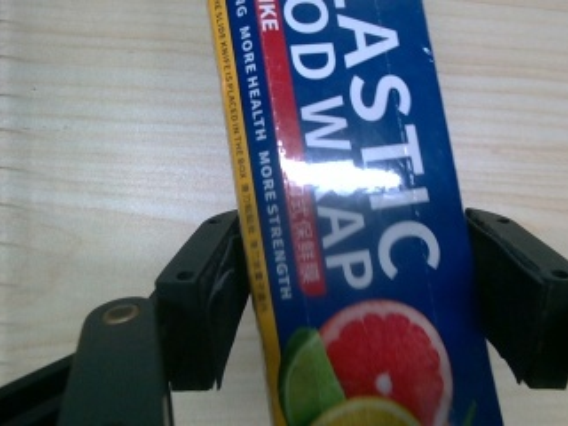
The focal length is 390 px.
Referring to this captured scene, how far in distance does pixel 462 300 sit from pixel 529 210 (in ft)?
0.256

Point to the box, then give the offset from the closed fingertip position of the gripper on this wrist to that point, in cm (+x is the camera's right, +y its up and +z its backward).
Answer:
(359,178), offset (-0.3, 1.5, 2.7)

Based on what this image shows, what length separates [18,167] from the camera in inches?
5.52

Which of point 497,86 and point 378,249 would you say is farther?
point 497,86

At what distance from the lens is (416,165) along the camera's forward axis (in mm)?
86

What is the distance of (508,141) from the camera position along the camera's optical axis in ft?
0.452

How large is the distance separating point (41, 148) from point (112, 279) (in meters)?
0.052

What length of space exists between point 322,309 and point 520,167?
4.16 inches

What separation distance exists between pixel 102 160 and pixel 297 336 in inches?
3.91

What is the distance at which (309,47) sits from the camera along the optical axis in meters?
0.090

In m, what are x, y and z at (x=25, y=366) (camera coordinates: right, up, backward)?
(-0.085, -0.051, -0.135)

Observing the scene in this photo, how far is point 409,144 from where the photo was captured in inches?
3.41

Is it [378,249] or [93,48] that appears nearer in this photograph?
[378,249]

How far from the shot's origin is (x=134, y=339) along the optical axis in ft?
0.205

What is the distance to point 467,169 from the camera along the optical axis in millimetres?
137

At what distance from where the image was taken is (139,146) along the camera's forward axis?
0.140m

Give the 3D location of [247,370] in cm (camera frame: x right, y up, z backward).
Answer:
(-1.2, -5.4, -13.4)
